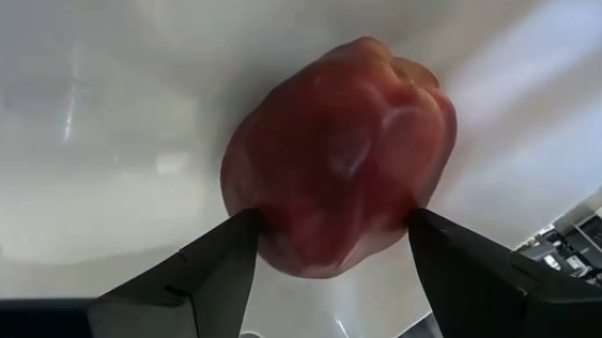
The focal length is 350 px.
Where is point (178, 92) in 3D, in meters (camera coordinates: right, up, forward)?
(-0.036, 0.023, 0.103)

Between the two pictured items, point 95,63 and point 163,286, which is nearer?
point 163,286

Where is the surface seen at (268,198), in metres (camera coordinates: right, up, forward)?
(-0.010, -0.009, 0.106)

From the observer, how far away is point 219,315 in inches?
2.77

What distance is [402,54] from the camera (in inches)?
4.77

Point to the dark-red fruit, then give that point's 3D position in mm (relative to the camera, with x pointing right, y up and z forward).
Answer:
(337, 159), at (10, 2, 95)

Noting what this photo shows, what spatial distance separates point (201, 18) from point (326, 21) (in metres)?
0.037

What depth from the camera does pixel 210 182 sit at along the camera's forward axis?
5.30 inches

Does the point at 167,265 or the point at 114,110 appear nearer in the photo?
the point at 167,265

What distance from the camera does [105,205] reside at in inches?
4.85

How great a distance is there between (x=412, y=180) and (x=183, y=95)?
7.4cm

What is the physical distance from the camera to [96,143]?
0.344 feet

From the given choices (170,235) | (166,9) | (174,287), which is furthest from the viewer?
(170,235)

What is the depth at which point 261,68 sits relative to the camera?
4.27 inches

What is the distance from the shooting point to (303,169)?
0.326ft

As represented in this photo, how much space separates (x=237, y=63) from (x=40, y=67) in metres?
0.049

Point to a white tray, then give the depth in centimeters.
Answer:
(96, 116), 9.9 centimeters

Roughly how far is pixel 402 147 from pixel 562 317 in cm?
5.6

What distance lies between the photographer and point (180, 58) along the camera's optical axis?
0.096 m
